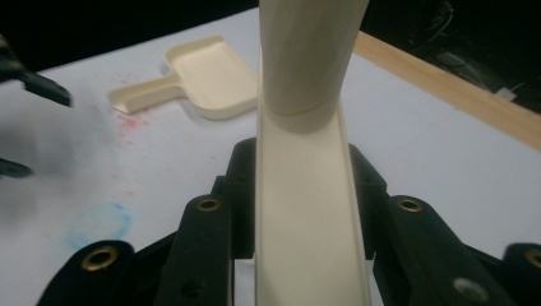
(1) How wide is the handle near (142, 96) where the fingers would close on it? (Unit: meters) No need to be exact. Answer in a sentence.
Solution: My estimate is 0.03 m.
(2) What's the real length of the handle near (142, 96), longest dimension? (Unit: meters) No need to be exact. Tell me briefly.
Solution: Around 0.08 m, longest side.
